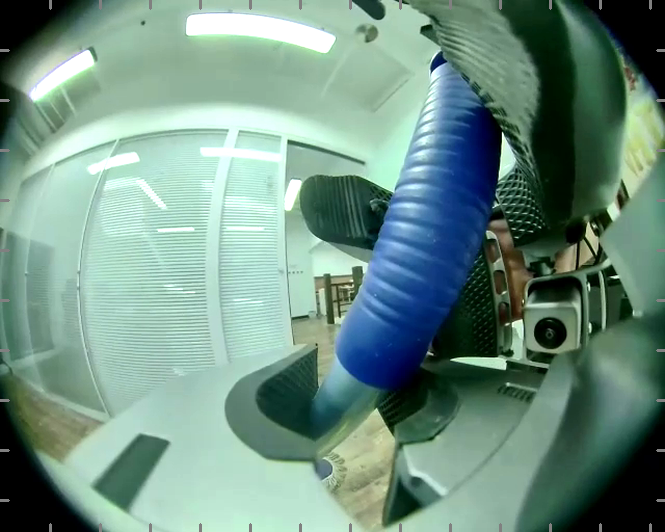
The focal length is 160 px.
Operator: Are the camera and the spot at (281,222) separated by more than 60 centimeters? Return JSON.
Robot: {"value": true}
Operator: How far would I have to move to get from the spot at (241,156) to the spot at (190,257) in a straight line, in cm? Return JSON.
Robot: {"value_cm": 87.5}
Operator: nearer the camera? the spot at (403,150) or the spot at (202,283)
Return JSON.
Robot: {"value": "spot at (202,283)"}
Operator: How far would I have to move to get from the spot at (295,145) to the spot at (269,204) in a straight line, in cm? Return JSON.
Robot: {"value_cm": 72.4}
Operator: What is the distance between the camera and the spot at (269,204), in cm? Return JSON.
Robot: {"value_cm": 108.8}
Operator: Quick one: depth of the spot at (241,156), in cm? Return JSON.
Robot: {"value_cm": 100.8}
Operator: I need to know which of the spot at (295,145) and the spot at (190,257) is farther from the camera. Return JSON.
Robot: {"value": "spot at (295,145)"}
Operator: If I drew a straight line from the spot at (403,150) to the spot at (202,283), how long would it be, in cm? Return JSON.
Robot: {"value_cm": 186.7}
